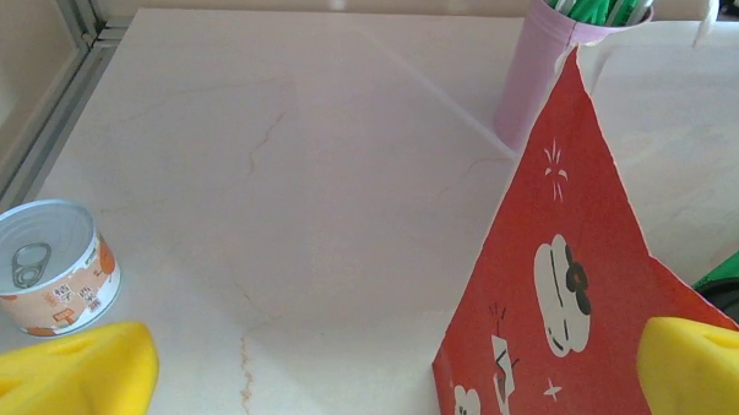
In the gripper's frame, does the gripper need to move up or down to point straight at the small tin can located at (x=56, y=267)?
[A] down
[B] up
A
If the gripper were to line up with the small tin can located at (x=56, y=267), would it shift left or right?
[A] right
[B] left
B
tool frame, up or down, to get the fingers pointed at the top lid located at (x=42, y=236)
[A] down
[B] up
A
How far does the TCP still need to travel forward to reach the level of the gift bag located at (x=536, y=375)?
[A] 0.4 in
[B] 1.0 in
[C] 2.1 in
C
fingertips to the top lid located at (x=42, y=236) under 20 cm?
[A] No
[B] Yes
A
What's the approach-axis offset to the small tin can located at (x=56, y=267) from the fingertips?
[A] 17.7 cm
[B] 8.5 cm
A
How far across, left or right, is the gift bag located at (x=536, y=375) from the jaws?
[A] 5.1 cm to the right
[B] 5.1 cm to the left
A
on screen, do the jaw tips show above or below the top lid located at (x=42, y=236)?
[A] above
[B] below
B
